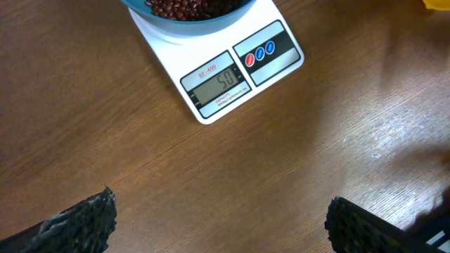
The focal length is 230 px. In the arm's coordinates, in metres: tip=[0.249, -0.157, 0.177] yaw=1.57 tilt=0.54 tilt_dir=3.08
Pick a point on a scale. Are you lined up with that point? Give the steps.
Scale: at (223, 64)
Going straight down, the gripper lands at: (219, 167)
Error right in the image ≈ 0.004 m
Error up in the image ≈ 0.122 m
Image right, in the arm's axes = (cos(yaw), sin(yaw)) = (cos(1.57), sin(1.57)) = (0.001, 1.000)
Image up, in the arm's axes = (-sin(yaw), cos(yaw)) = (-1.000, 0.001)
Move = error right × image right + error up × image up = 0.004 × (0.001, 1.000) + 0.122 × (-1.000, 0.001) = (-0.122, 0.004) m
Target = tip + move = (0.249, -0.157) + (-0.122, 0.004) = (0.127, -0.153) m
Length of the move = √((-0.122)² + 0.004²) = 0.122 m
Lined up (within 0.02 m)? 0.122 ≥ 0.02, so no
